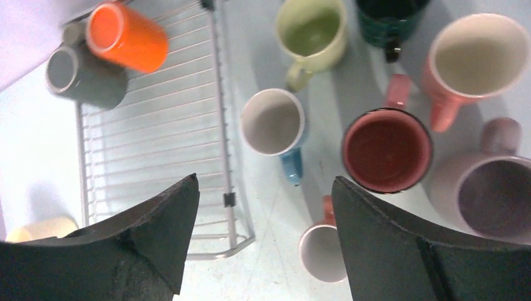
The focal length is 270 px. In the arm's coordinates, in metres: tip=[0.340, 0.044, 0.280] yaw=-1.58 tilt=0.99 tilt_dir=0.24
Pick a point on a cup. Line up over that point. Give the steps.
Cup: pixel (478, 54)
Spot straight below the gripper: (330, 170)
Error right in the image ≈ 0.161 m
Error up in the image ≈ 0.119 m
Image right, in the arm's axes = (cos(yaw), sin(yaw)) = (cos(-1.58), sin(-1.58)) = (-0.009, -1.000)
Image up, in the arm's axes = (-sin(yaw), cos(yaw)) = (1.000, -0.009)
Move = error right * image right + error up * image up = 0.161 * (-0.009, -1.000) + 0.119 * (1.000, -0.009) = (0.118, -0.162) m
New position = tip + move = (0.340, 0.044) + (0.118, -0.162) = (0.458, -0.118) m
Length of the move = sqrt(0.118^2 + (-0.162)^2) = 0.200 m
Lined up before the move (within 0.02 m)? 0.200 >= 0.02, so no
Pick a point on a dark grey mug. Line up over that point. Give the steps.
Dark grey mug: pixel (85, 79)
Spot straight below the gripper: (330, 170)
Error right in the image ≈ -0.354 m
Error up in the image ≈ 0.141 m
Image right, in the arm's axes = (cos(yaw), sin(yaw)) = (cos(-1.58), sin(-1.58)) = (-0.009, -1.000)
Image up, in the arm's axes = (-sin(yaw), cos(yaw)) = (1.000, -0.009)
Move = error right * image right + error up * image up = -0.354 * (-0.009, -1.000) + 0.141 * (1.000, -0.009) = (0.144, 0.353) m
New position = tip + move = (0.340, 0.044) + (0.144, 0.353) = (0.484, 0.397) m
Length of the move = sqrt(0.144^2 + 0.353^2) = 0.381 m
Lined up before the move (within 0.02 m)? 0.381 >= 0.02, so no
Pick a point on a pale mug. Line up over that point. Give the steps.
Pale mug: pixel (480, 189)
Spot straight below the gripper: (330, 170)
Error right in the image ≈ 0.188 m
Error up in the image ≈ -0.022 m
Image right, in the arm's axes = (cos(yaw), sin(yaw)) = (cos(-1.58), sin(-1.58)) = (-0.009, -1.000)
Image up, in the arm's axes = (-sin(yaw), cos(yaw)) = (1.000, -0.009)
Move = error right * image right + error up * image up = 0.188 * (-0.009, -1.000) + (-0.022) * (1.000, -0.009) = (-0.024, -0.188) m
New position = tip + move = (0.340, 0.044) + (-0.024, -0.188) = (0.316, -0.144) m
Length of the move = sqrt((-0.024)^2 + (-0.188)^2) = 0.190 m
Lined up before the move (within 0.02 m)? 0.190 >= 0.02, so no
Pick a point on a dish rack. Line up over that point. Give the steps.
Dish rack: pixel (155, 140)
Spot straight below the gripper: (330, 170)
Error right in the image ≈ -0.326 m
Error up in the image ≈ 0.055 m
Image right, in the arm's axes = (cos(yaw), sin(yaw)) = (cos(-1.58), sin(-1.58)) = (-0.009, -1.000)
Image up, in the arm's axes = (-sin(yaw), cos(yaw)) = (1.000, -0.009)
Move = error right * image right + error up * image up = -0.326 * (-0.009, -1.000) + 0.055 * (1.000, -0.009) = (0.058, 0.326) m
New position = tip + move = (0.340, 0.044) + (0.058, 0.326) = (0.398, 0.370) m
Length of the move = sqrt(0.058^2 + 0.326^2) = 0.331 m
Lined up before the move (within 0.02 m)? 0.331 >= 0.02, so no
